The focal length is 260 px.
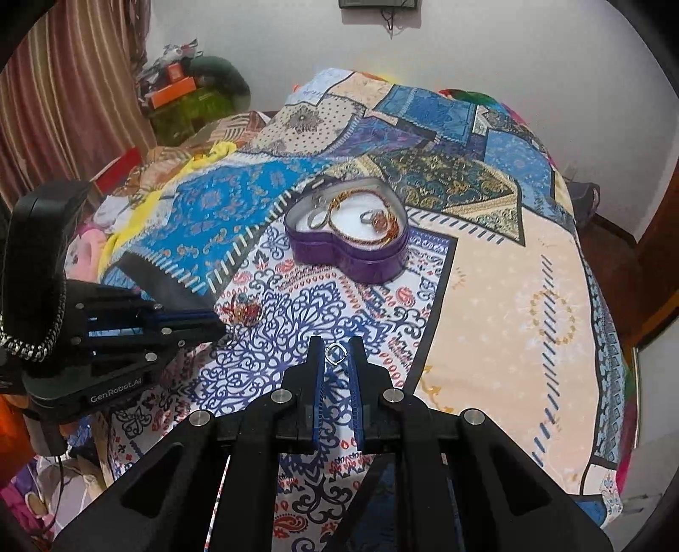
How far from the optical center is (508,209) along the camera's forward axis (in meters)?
0.248

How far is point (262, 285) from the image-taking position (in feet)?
0.726

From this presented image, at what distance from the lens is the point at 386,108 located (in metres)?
0.582

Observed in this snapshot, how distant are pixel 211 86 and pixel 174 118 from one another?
308 mm

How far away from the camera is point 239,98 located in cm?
143.1

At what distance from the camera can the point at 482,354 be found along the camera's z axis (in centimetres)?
14.9

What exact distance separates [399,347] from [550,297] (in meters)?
0.159

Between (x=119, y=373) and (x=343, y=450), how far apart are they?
0.120m

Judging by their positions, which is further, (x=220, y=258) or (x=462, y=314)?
(x=220, y=258)

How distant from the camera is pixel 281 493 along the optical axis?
0.321 ft

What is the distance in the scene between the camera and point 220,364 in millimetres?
167

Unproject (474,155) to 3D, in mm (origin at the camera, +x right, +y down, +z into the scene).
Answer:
(333, -290, 492)

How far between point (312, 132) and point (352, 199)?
0.422m

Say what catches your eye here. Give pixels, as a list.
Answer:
- small silver ring (336, 353)
- striped curtain (64, 106)

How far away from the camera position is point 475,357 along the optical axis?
0.482 ft

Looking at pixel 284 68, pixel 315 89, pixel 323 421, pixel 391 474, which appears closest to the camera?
pixel 391 474

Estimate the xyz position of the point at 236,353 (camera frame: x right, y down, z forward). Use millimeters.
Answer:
(-67, 52, 173)

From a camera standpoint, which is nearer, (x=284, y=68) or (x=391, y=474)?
(x=391, y=474)
